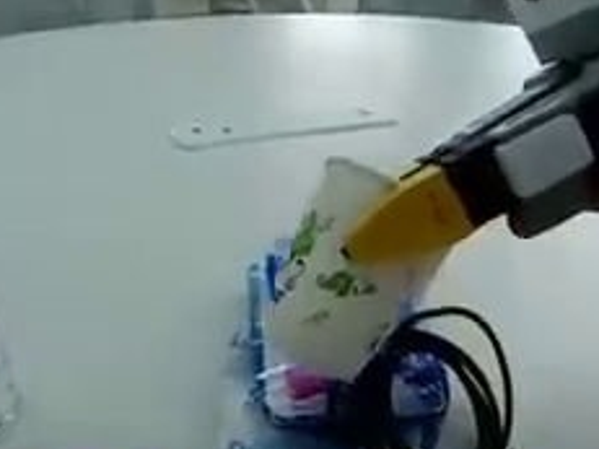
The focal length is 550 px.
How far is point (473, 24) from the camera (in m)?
1.459
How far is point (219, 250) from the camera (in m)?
0.425
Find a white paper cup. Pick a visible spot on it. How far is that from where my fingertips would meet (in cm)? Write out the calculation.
Where the fingertips would meet: at (281, 447), depth ≈ 12.4 cm
White paper cup: at (335, 310), depth ≈ 21.7 cm
Forward = object depth - fingertip depth = 21.7 - 12.4 = 9.3 cm
Right of the fingertips ≈ 2.0 cm
Down from the fingertips ≈ -2.1 cm
Total distance = sqrt(forward^2 + right^2 + down^2) = sqrt(9.3^2 + 2.0^2 + (-2.1)^2) = 9.7 cm
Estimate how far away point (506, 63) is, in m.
1.104
